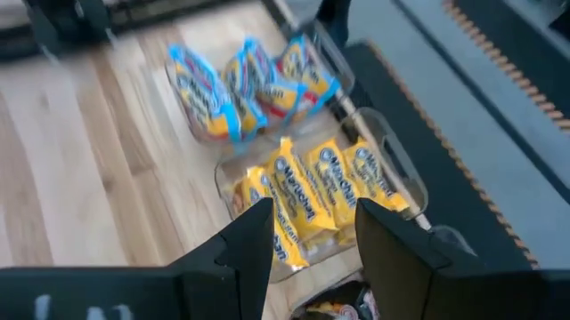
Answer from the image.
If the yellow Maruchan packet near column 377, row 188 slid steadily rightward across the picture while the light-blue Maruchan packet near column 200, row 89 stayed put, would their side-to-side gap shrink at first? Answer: No.
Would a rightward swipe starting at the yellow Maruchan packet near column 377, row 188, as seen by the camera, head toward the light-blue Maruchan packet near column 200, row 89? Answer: No.
